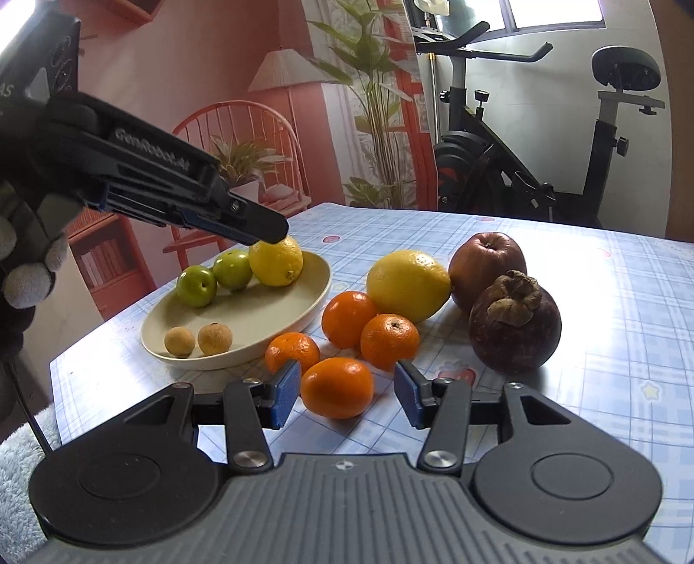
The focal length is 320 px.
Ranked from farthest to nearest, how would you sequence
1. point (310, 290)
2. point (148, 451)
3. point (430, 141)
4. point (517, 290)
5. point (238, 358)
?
point (430, 141)
point (310, 290)
point (238, 358)
point (517, 290)
point (148, 451)

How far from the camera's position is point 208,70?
2.263ft

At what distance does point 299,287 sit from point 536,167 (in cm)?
122.2

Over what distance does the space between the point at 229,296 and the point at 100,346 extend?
18.7 centimetres

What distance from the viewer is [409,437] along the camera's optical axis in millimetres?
158

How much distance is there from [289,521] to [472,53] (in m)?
1.277

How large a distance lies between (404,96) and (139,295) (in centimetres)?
106.3

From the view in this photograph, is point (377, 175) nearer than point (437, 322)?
No

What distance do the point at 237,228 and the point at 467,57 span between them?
1.154m

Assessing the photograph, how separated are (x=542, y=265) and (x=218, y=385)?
1.037 ft

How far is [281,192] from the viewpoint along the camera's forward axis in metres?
0.922

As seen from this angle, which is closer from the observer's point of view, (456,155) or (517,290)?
(517,290)

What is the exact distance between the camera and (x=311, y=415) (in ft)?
0.608

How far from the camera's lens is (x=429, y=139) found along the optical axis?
1067 mm

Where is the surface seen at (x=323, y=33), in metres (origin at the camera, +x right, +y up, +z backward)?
(-0.060, 0.784, -0.781)

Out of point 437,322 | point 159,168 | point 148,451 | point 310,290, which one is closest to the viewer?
point 148,451

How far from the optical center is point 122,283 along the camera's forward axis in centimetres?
77.2

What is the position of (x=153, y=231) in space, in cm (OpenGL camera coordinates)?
(-52.2, 15.2, -78.0)

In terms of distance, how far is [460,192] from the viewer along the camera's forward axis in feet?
3.827

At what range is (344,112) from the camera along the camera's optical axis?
0.915 metres

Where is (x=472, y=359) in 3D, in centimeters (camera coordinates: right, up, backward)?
(8.6, -4.9, -19.9)

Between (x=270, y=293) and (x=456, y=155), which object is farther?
(x=456, y=155)

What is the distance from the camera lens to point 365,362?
8.65 inches
